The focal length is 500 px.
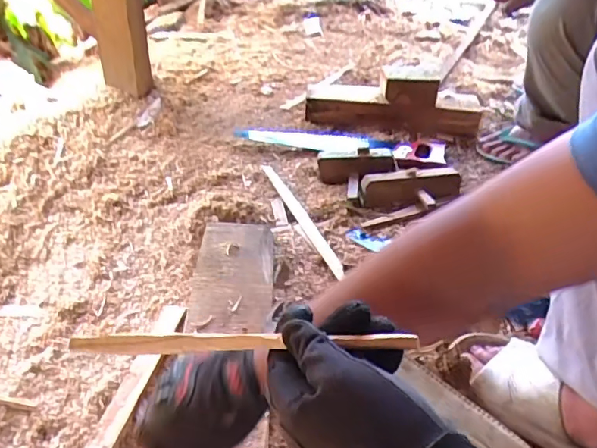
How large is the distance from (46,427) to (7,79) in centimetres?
111.0

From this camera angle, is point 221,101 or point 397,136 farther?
point 221,101

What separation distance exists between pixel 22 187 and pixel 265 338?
2.841 ft

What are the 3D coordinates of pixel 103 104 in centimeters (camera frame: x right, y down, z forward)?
(-47.4, -28.9, 121.8)

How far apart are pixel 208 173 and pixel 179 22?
997 mm

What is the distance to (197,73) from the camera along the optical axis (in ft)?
4.599

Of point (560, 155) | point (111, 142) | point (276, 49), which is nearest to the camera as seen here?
point (560, 155)

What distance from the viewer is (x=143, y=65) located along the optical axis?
1226 millimetres

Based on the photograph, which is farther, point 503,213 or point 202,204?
point 202,204

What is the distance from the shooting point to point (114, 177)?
3.490 feet

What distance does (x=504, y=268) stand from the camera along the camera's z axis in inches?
15.33

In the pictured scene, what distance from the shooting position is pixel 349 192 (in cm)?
93.4

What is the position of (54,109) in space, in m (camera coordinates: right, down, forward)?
(-0.629, -0.295, 1.293)

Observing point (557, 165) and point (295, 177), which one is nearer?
point (557, 165)

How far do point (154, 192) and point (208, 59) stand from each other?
61.9cm

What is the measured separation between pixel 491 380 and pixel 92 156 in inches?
35.54

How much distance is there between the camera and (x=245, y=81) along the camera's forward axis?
54.43 inches

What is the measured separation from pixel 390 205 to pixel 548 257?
58.4cm

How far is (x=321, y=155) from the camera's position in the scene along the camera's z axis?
3.496 ft

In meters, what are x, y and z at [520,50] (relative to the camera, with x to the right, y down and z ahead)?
(0.706, -0.553, 1.597)

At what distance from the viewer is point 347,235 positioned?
898 mm

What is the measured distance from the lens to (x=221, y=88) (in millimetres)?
1350

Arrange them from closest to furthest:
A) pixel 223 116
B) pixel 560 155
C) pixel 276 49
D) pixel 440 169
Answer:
pixel 560 155, pixel 440 169, pixel 223 116, pixel 276 49
